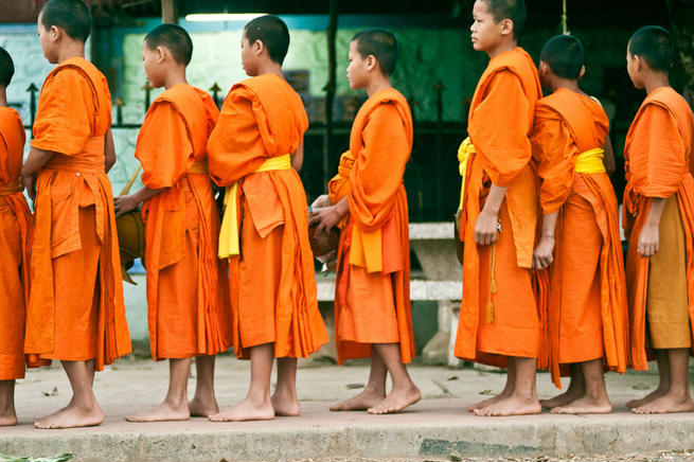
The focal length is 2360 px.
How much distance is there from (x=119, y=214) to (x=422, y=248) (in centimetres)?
709

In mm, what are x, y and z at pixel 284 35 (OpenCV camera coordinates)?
(-315, -986, 11892)

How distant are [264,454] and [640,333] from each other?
211 cm

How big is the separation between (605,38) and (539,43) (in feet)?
2.10

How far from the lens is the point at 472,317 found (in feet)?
37.7

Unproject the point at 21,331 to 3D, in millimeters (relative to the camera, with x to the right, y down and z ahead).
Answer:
(-1545, 476, 11237)

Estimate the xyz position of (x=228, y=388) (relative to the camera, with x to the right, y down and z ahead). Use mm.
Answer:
(-822, 1090, 16369)

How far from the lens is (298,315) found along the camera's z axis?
11.4 m

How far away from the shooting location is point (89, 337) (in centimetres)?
1107

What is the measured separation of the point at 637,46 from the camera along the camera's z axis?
39.2 ft

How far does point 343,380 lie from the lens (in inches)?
680

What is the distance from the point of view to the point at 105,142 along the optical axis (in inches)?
482

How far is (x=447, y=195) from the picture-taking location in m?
21.8

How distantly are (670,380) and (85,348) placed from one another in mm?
2999

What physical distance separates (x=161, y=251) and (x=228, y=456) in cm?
130

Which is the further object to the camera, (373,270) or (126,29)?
(126,29)

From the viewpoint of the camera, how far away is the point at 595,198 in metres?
11.6

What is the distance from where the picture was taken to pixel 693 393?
14.5m

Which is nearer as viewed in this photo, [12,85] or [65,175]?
[65,175]

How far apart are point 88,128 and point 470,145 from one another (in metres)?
2.01

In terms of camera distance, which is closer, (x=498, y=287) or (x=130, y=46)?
(x=498, y=287)
